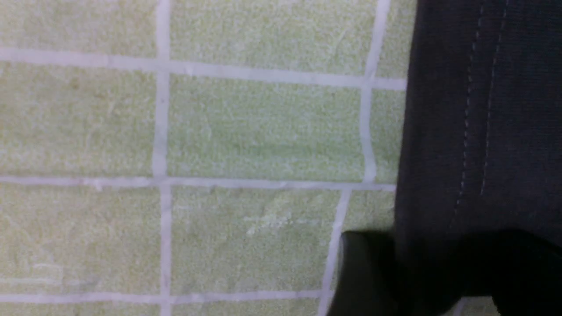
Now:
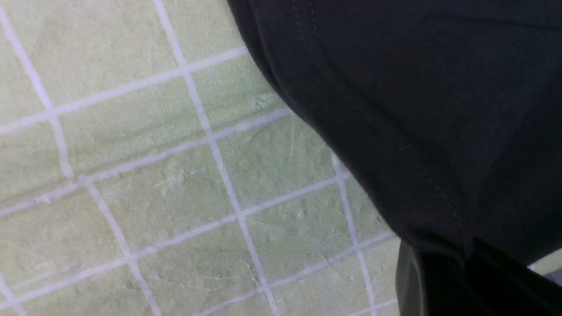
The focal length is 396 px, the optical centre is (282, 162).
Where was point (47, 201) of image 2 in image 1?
[97, 187]
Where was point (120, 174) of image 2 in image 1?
[213, 188]
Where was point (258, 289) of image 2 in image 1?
out of view
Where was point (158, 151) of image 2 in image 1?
[275, 176]
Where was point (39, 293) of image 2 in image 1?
[21, 300]
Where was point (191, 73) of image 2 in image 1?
[373, 90]
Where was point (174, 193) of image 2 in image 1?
[264, 237]
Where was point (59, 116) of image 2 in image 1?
[171, 75]
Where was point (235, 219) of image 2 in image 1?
[317, 297]
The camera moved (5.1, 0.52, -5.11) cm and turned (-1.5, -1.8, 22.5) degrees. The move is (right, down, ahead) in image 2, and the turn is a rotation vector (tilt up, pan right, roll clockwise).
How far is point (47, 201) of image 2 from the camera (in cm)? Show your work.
In image 1: (97, 187)
Lens distortion: small
Corrected for the turn = (97, 187) rotated by (1.5, 1.8, -22.5) degrees = (133, 242)
Shift in x = 133 − 47 = 86 px
Pixels from centre = 133 − 282 = -149 px
Depth = (focal length × move right − pixels from centre × move ahead) ÷ shift = (396 × 5.1 − (-149) × (-5.11)) ÷ 86 = (2019.6 − 761.39) ÷ 86 = 1258.21 ÷ 86 = 14.6 cm
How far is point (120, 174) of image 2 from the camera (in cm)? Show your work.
In image 1: (213, 188)
Lens distortion: small
Corrected for the turn = (213, 188) rotated by (1.5, 1.8, -22.5) degrees = (239, 200)
Shift in x = 239 − 120 = 119 px
Pixels from centre = 239 − 282 = -43 px
Depth = (focal length × move right − pixels from centre × move ahead) ÷ shift = (396 × 5.1 − (-43) × (-5.11)) ÷ 119 = (2019.6 − 219.73) ÷ 119 = 1799.87 ÷ 119 = 15.1 cm
